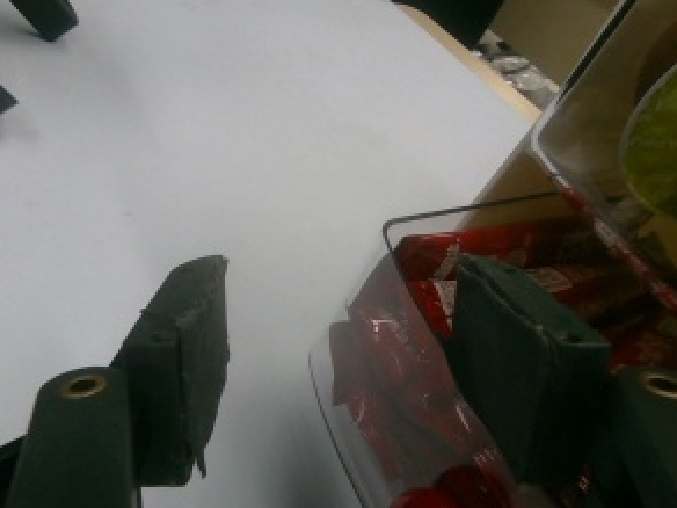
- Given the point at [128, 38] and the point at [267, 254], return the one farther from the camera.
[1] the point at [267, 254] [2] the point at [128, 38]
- 2
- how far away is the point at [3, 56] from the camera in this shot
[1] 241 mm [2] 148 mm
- 1
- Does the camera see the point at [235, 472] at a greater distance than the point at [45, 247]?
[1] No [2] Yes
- 1
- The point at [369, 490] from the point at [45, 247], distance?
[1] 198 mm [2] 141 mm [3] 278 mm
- 2
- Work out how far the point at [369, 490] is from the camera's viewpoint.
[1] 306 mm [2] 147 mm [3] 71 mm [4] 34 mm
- 2
